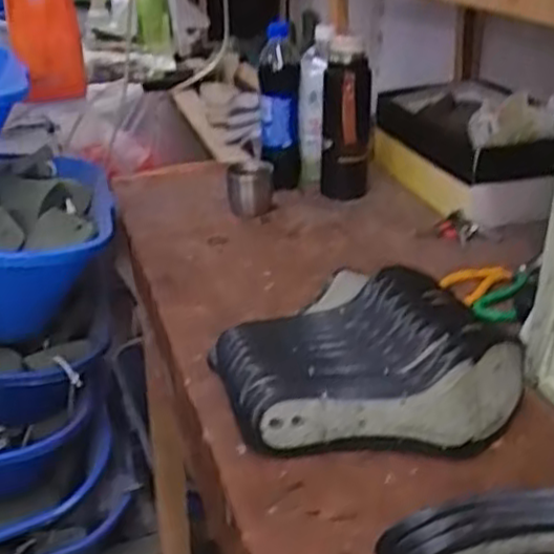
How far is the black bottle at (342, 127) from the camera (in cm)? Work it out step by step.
Endpoints: (349, 34), (343, 200)
Physical size ≈ 22.5 cm
Size in the image = √((349 - 343)² + (200 - 34)²) = 166 px
Focal length ≈ 760 px
Distance from the camera = focal length × physical size / size in the image = 760 × 22.5 / 166 = 103.0 cm
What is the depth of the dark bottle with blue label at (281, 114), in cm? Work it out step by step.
Endpoints: (279, 19), (278, 189)
Physical size ≈ 23.7 cm
Size in the image = √((279 - 278)² + (189 - 19)²) = 170 px
Distance from the camera = focal length × physical size / size in the image = 760 × 23.7 / 170 = 106.0 cm
